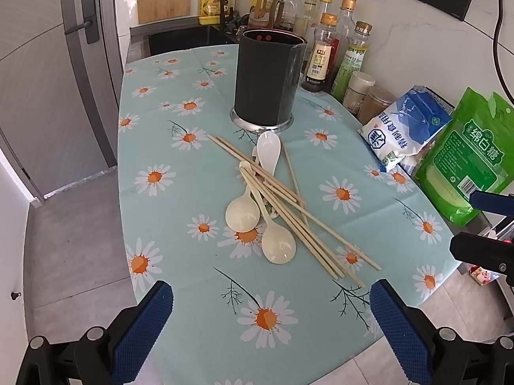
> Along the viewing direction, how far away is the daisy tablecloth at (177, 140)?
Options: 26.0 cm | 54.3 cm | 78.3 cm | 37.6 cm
37.6 cm
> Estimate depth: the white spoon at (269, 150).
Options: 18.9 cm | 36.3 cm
36.3 cm
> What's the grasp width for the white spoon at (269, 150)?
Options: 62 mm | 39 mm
39 mm
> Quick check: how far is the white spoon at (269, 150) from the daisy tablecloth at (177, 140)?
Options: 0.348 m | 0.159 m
0.159 m
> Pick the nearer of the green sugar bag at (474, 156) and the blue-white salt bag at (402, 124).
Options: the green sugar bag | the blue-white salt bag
the green sugar bag
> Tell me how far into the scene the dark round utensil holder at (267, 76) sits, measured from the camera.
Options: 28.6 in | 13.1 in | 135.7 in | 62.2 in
13.1 in
